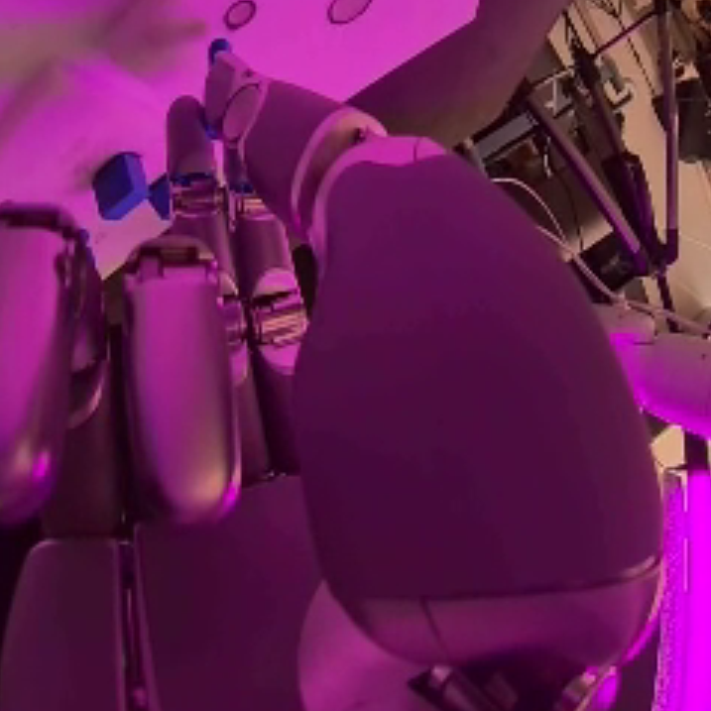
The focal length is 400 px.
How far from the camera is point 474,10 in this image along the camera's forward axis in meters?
0.211

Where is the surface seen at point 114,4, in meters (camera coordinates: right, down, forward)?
(-0.073, -0.080, 0.085)

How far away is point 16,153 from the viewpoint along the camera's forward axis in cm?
11.0

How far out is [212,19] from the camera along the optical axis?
0.109m

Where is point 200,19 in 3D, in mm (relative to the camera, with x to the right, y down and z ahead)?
(-52, -88, 106)

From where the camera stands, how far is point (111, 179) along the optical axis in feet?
0.485

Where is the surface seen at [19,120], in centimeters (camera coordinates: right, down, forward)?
(-11.8, -5.9, 9.9)

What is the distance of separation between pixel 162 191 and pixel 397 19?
143 mm

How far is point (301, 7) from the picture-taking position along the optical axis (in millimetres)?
126

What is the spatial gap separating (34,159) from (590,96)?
848 mm

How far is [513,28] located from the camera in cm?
27.4

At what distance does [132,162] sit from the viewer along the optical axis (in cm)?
15.1

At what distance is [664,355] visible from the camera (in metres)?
0.432

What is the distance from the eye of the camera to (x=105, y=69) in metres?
0.105
